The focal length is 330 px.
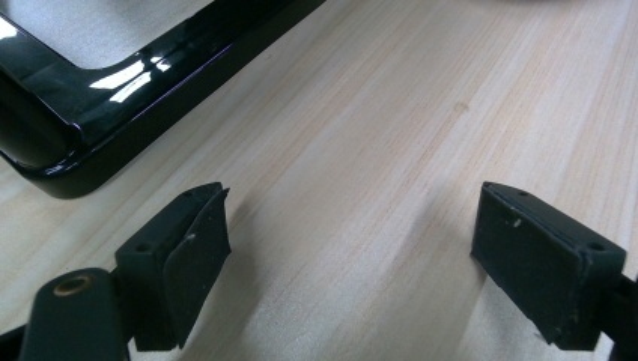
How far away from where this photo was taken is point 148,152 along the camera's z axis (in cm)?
11.9

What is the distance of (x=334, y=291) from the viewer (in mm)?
97

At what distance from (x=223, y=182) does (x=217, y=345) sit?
0.051 meters

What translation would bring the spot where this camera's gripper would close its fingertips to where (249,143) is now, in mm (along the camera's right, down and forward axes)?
(-36, -21, 8)

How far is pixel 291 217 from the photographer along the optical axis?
0.355 ft

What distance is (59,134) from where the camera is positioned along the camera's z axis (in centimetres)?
9.8

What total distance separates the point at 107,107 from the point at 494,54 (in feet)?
0.523

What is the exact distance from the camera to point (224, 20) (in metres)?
0.136

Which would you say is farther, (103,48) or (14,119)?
(103,48)

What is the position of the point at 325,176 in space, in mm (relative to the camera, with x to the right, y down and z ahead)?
(2, -1, 116)

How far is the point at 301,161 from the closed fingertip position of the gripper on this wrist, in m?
0.022

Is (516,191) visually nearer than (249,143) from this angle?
Yes

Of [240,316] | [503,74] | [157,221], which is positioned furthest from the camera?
[503,74]

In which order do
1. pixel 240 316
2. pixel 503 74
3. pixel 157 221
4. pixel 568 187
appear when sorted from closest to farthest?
pixel 157 221 → pixel 240 316 → pixel 568 187 → pixel 503 74

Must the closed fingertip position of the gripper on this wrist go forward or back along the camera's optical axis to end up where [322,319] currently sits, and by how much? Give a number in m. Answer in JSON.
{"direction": "back", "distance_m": 0.020}

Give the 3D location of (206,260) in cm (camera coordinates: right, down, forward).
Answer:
(-2.7, 1.9, 7.8)

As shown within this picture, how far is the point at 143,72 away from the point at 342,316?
0.110 m

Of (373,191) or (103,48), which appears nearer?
(373,191)

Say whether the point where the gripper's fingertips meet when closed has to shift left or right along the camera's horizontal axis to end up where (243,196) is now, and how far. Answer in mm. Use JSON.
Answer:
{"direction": "left", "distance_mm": 36}

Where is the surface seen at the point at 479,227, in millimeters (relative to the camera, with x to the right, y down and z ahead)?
(43, 13, 87)

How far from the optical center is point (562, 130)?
12.6 centimetres

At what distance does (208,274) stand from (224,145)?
5.6cm

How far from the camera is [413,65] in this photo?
0.143m

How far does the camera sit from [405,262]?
101 millimetres

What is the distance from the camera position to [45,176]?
0.101 m
